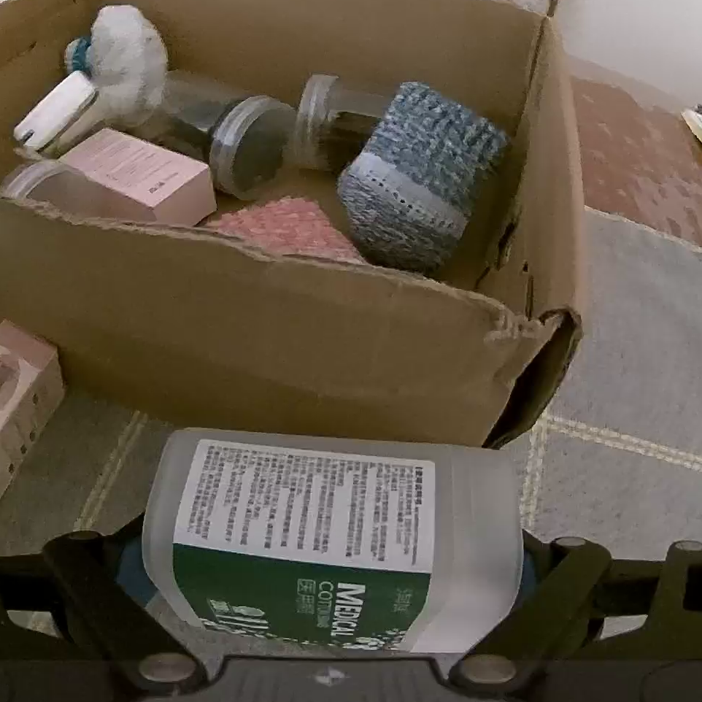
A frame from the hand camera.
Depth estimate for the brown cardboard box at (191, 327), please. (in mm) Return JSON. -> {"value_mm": 126}
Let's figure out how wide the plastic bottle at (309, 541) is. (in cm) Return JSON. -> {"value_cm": 4}
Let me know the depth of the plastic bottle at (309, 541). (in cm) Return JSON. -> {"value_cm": 10}
